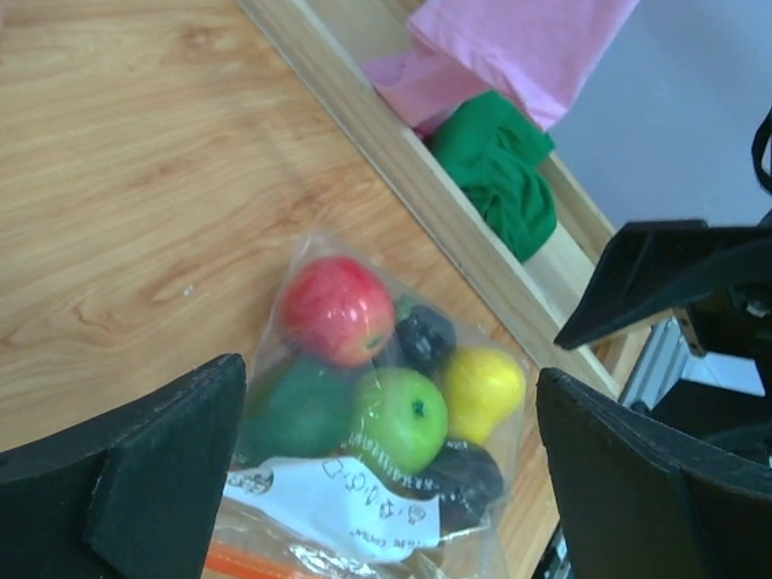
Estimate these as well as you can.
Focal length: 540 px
Prompt: Which way should I push the yellow pear to get it farther from the red apple: right or left, from the camera's view?
Response: right

Prompt: If this photo were rotated a quarter turn counterclockwise, would the red apple end up below or above the yellow pear?
Response: below

